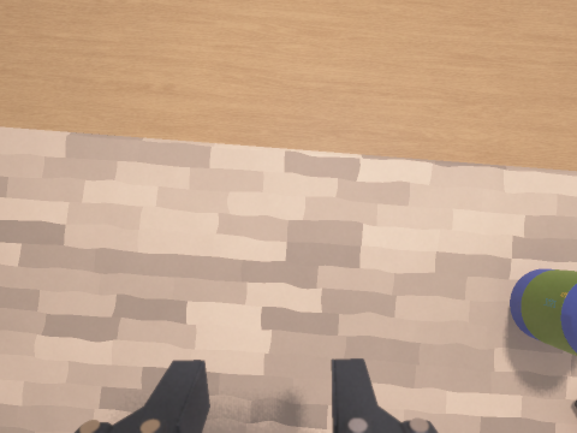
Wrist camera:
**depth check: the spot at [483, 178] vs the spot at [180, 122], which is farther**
the spot at [180, 122]

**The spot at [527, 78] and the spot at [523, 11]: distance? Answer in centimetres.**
18.6 cm

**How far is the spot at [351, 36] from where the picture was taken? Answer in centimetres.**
121.8 cm

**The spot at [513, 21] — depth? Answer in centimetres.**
119.6 cm

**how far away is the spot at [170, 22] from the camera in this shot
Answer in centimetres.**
124.8 cm

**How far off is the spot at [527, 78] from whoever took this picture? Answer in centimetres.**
118.3 cm

